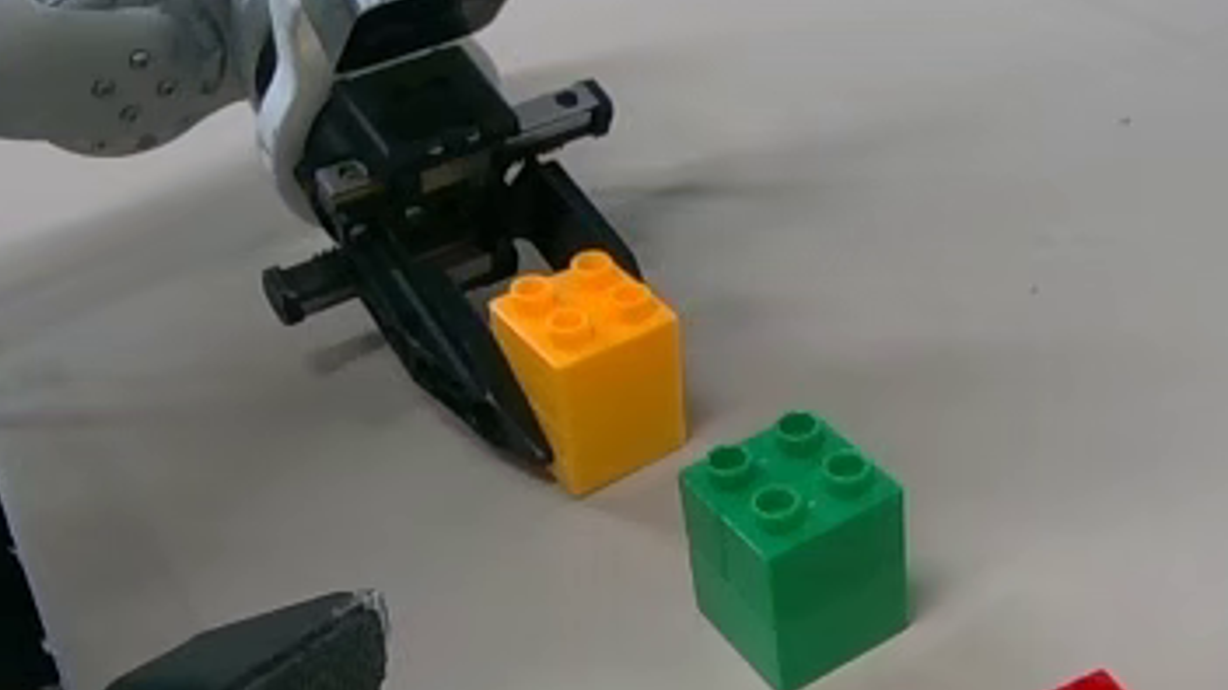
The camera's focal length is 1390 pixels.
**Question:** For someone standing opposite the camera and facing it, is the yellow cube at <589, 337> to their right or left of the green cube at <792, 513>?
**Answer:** Right.

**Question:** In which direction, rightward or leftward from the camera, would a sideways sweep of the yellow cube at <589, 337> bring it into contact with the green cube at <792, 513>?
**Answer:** Rightward.

